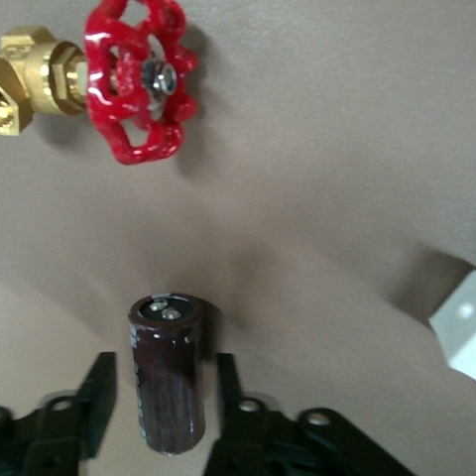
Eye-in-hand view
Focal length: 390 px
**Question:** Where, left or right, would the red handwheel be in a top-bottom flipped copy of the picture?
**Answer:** left

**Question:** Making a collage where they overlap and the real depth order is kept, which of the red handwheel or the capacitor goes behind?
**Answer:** the capacitor

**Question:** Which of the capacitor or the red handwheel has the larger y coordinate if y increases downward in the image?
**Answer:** the capacitor

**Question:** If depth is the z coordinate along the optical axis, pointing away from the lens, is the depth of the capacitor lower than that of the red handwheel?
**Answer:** no

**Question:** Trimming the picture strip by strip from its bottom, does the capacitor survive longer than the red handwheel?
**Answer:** no

